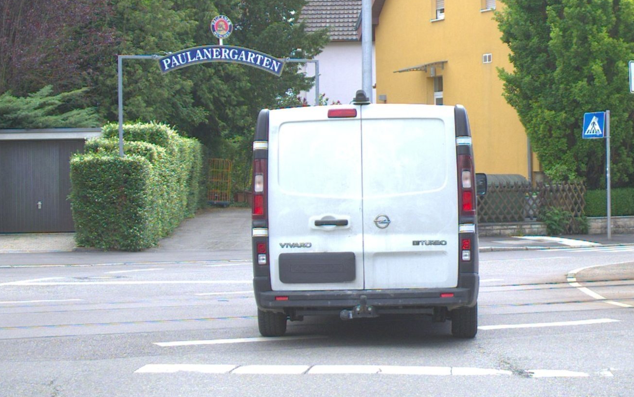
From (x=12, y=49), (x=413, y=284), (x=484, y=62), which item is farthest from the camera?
(x=484, y=62)

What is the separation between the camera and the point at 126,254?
34.0m

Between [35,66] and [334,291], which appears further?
[35,66]

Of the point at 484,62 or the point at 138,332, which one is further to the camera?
the point at 484,62

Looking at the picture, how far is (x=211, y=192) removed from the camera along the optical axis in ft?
159

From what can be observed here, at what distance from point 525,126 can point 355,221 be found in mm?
30393

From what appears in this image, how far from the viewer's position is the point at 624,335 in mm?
14566

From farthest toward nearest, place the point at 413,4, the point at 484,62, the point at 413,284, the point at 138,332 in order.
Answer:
1. the point at 413,4
2. the point at 484,62
3. the point at 138,332
4. the point at 413,284

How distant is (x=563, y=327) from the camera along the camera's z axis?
15249 millimetres

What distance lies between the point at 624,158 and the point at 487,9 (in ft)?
27.2

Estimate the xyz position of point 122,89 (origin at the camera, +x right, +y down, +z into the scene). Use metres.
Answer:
(-5.49, -3.06, 47.07)

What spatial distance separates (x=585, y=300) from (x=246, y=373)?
7.92 meters

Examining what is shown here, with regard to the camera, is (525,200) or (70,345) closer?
(70,345)

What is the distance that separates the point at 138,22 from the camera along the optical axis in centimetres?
4787

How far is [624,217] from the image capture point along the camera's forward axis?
3789 centimetres

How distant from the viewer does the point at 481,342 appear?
44.2ft

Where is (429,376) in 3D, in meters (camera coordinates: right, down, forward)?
(0.78, 1.23, 11.67)

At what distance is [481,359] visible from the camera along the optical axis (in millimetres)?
12787

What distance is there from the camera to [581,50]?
3953cm

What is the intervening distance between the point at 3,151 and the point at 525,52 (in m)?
13.5

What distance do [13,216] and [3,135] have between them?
74.9 inches

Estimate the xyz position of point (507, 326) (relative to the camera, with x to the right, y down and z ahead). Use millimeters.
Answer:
(1747, 1165, 15316)

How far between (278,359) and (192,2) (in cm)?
3767
